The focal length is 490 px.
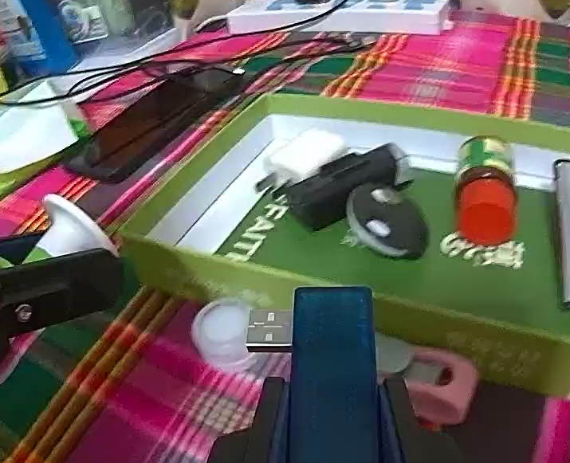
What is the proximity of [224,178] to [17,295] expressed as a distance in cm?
18.6

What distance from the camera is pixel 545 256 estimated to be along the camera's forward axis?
208 millimetres

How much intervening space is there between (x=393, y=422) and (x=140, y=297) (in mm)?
172

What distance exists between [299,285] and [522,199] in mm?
142

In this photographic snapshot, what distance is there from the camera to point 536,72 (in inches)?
14.58

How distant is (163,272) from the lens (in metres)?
0.221

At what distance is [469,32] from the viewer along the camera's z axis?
18.21 inches

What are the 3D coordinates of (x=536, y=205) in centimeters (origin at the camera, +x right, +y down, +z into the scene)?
(13.2, -1.6, 23.5)

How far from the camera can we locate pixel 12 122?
0.364 metres

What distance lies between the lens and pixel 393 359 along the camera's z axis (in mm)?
160

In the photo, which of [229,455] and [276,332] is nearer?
[229,455]

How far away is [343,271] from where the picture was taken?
0.733 ft

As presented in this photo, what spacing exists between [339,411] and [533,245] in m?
0.156

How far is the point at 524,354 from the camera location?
148 mm

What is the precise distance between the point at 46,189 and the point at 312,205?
0.743 ft

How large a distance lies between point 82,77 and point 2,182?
0.249 meters

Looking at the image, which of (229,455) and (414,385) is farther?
(414,385)

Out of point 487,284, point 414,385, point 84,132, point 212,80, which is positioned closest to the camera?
point 414,385

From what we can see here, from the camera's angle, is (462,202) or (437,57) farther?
(437,57)

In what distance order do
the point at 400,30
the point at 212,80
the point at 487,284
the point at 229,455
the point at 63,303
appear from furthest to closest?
the point at 400,30 → the point at 212,80 → the point at 487,284 → the point at 63,303 → the point at 229,455

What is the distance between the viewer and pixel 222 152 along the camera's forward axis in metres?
0.282

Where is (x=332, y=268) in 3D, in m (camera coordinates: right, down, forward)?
(0.022, 0.017, 0.227)

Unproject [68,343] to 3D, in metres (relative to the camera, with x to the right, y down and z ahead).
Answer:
(-0.108, 0.053, 0.222)
